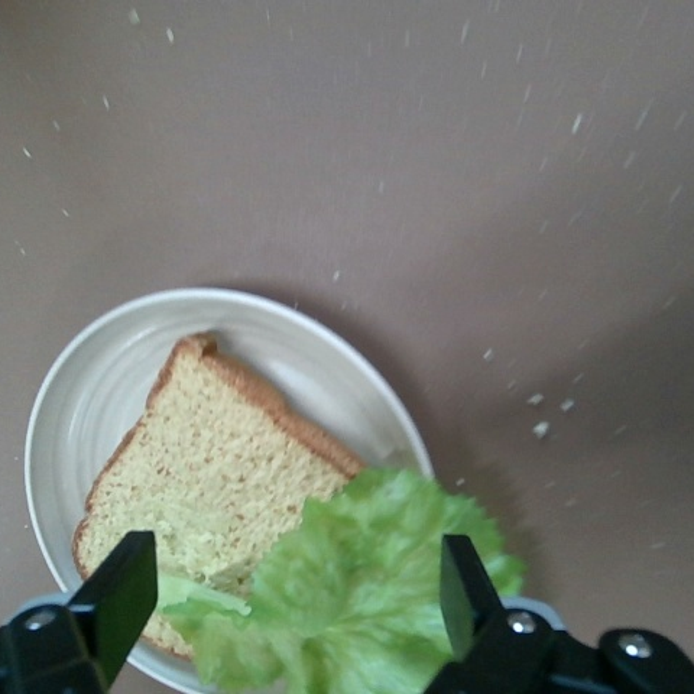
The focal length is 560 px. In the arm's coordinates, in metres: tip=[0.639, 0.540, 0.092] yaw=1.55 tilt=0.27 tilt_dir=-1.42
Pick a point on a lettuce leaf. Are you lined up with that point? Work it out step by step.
Lettuce leaf: at (341, 618)
Where the gripper would land: (336, 502)
Gap right in the picture: about 0.008 m
Gap up in the picture: about -0.028 m
Picture right, in the arm's axes = (cos(yaw), sin(yaw)) = (cos(1.55), sin(1.55)) = (0.021, 1.000)
Picture up, in the arm's axes = (-sin(yaw), cos(yaw)) = (-1.000, 0.021)
Move = gap right * picture right + gap up * picture up = 0.008 * (0.021, 1.000) + (-0.028) * (-1.000, 0.021) = (0.028, 0.007) m
Goal = tip + move = (0.639, 0.540) + (0.028, 0.007) = (0.667, 0.547) m
Length of the move = sqrt(0.028^2 + 0.007^2) = 0.029 m
Lined up (within 0.02 m)? 0.029 >= 0.02, so no
